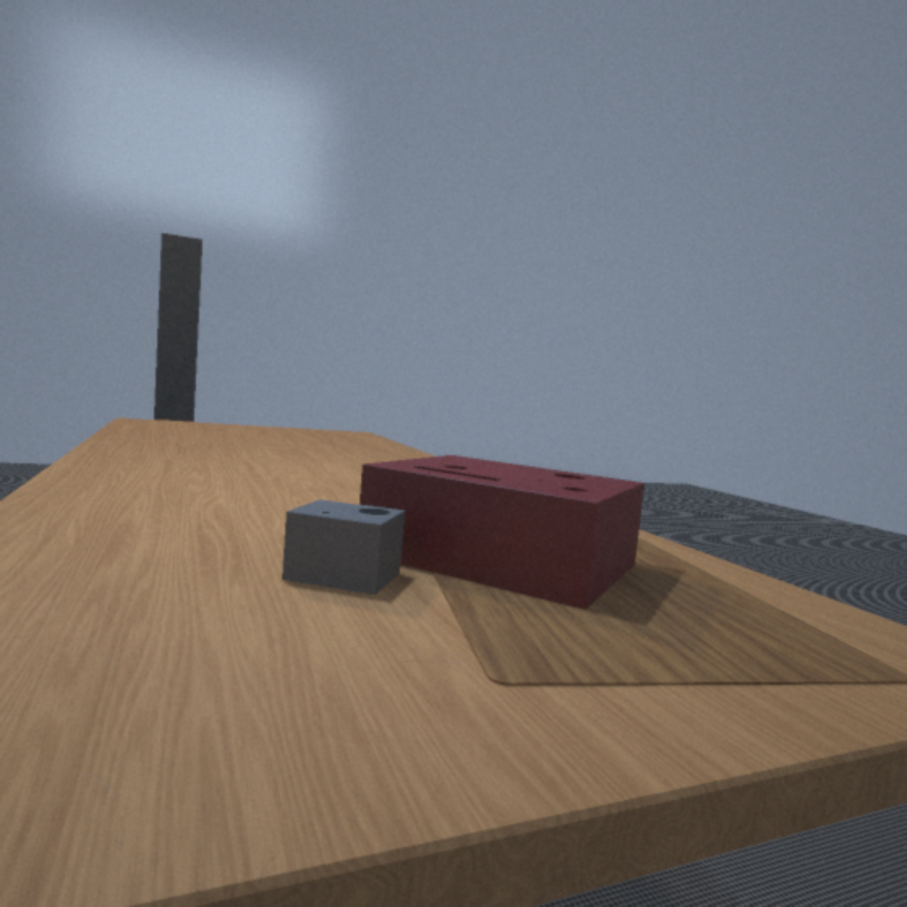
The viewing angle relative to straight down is 84 degrees.
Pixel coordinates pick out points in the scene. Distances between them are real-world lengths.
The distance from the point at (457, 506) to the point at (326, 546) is 0.09 meters.
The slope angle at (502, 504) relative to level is 90 degrees.
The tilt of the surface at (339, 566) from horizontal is 90 degrees.
